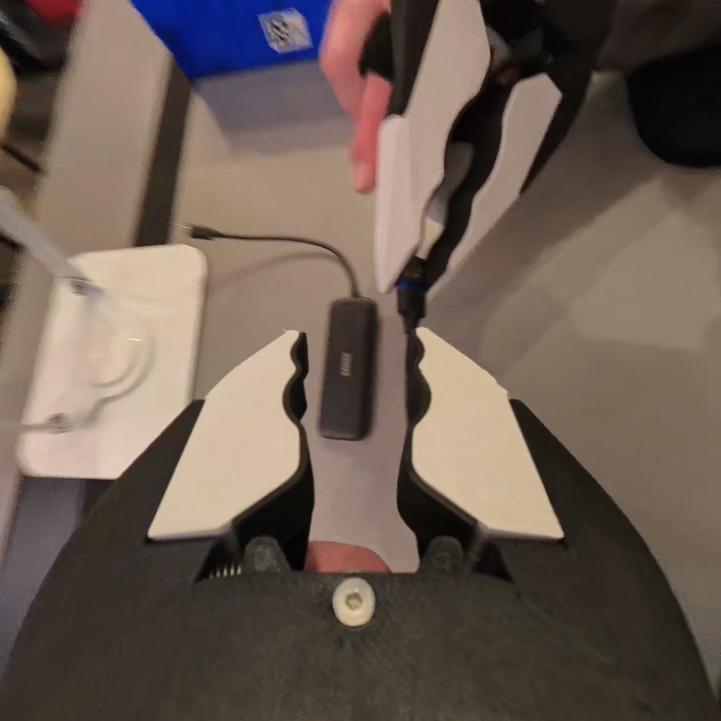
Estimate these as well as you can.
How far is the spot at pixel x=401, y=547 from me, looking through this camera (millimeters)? roughly 254 millimeters
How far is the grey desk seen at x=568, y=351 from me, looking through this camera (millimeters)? roughly 271 millimeters
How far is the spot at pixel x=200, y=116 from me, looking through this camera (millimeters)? roughly 394 millimeters
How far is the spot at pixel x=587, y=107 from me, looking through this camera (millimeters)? roughly 321 millimeters
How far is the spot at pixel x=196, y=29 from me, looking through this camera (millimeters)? roughly 348 millimeters
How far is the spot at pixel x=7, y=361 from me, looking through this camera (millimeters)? roughly 354 millimeters
